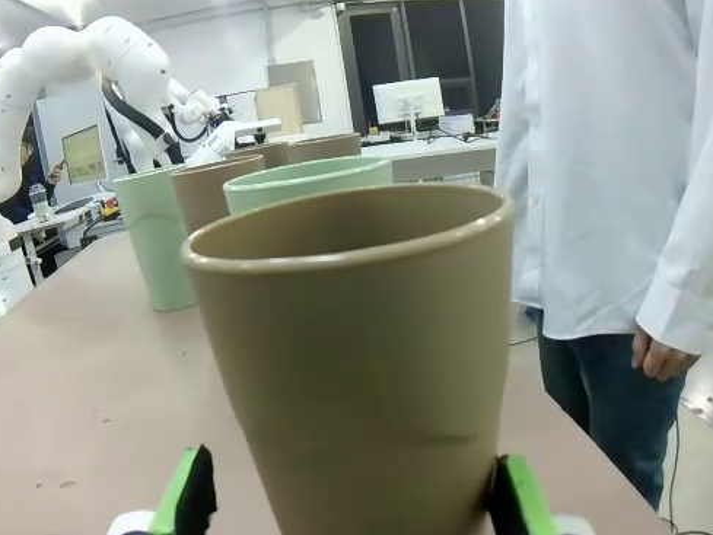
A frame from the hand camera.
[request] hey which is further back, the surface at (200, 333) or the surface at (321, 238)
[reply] The surface at (200, 333).
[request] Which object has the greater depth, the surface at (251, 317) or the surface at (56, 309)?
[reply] The surface at (56, 309).
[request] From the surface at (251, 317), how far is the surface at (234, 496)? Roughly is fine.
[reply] 22 cm.
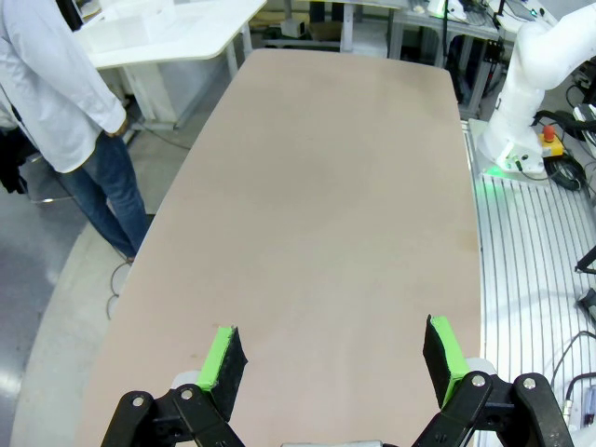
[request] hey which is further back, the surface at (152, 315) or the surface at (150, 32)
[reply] The surface at (150, 32).
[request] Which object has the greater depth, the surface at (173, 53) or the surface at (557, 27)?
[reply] The surface at (173, 53).
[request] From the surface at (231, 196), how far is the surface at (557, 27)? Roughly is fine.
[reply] 79 cm.
